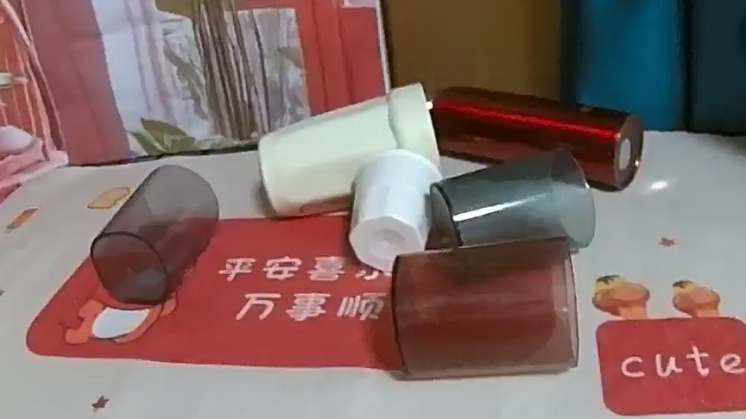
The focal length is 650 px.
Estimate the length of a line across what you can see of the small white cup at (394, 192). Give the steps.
Real size ≈ 8.6 cm
Edge pixels: (379, 270), (404, 148)
Size in the image = √((404 − 379)² + (270 − 148)²) = 125 px
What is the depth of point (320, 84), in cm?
78.4
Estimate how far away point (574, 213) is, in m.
0.39
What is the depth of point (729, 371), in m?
0.32
